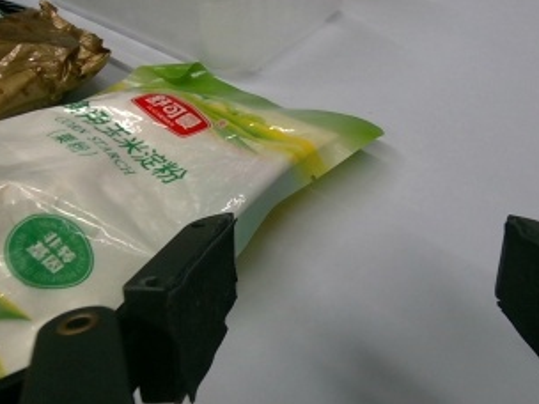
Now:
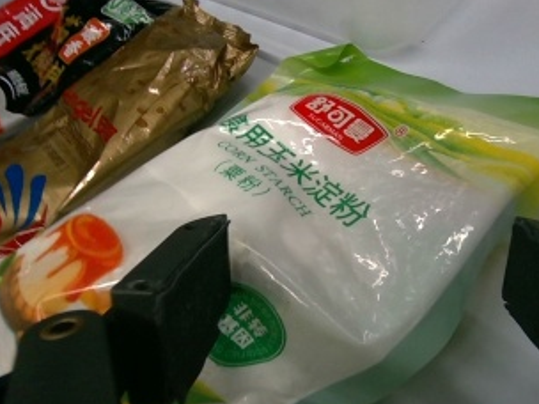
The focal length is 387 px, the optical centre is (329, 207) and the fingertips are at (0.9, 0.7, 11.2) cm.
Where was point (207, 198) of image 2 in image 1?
[34, 152]
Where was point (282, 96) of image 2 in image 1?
[127, 93]
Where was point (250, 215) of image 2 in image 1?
[73, 167]
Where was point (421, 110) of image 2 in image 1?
[238, 110]
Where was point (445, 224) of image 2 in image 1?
[239, 181]
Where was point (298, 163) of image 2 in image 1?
[131, 140]
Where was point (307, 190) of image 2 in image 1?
[135, 157]
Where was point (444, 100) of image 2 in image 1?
[261, 107]
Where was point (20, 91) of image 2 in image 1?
out of view
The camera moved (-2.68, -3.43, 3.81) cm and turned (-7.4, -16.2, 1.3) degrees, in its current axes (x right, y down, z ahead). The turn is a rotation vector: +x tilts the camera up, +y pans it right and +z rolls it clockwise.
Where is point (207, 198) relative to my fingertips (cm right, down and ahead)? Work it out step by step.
Same point in image 1: (34, 152)
Lens distortion: small
Without the rotation = (34, 152) rotated by (7.4, 16.2, -1.3) degrees = (174, 117)
Disparity in y = 117 - 198 = -81 px
Pixels from centre = 117 - 207 = -90 px
Depth = (focal length * move down - pixels from centre * move ahead) / disparity = (387 * (-3.43) - (-90) * 3.81) / (-81) = (-1327.41 - (-342.9)) / (-81) = -984.51 / (-81) = 12.2 cm
Right of the camera = (x - centre x) * depth / focal length = (207 - 329) * 12.2 / 387 = -3.8 cm
Down from the camera = (y - centre y) * depth / focal length = (198 - 207) * 12.2 / 387 = -0.3 cm
From the fingertips = (right, down, depth) - fingertips = (-3.8, -0.3, 12.2) - (0.9, 0.7, 11.2) = (-4.7, -1.0, 1.0) cm
Would closing now pinch that exact spot? maybe
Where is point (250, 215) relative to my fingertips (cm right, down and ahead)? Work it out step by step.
Same point in image 1: (73, 167)
Lens distortion: small
Without the rotation = (73, 167) rotated by (7.4, 16.2, -1.3) degrees = (204, 128)
Disparity in y = 128 - 215 = -87 px
Pixels from centre = 128 - 207 = -79 px
Depth = (focal length * move down - pixels from centre * move ahead) / disparity = (387 * (-3.43) - (-79) * 3.81) / (-87) = (-1327.41 - (-300.99)) / (-87) = -1026.42 / (-87) = 11.8 cm
Right of the camera = (x - centre x) * depth / focal length = (250 - 329) * 11.8 / 387 = -2.4 cm
Down from the camera = (y - centre y) * depth / focal length = (215 - 207) * 11.8 / 387 = 0.2 cm
From the fingertips = (right, down, depth) - fingertips = (-2.4, 0.2, 11.8) - (0.9, 0.7, 11.2) = (-3.3, -0.5, 0.6) cm
Would closing now pinch that exact spot? maybe
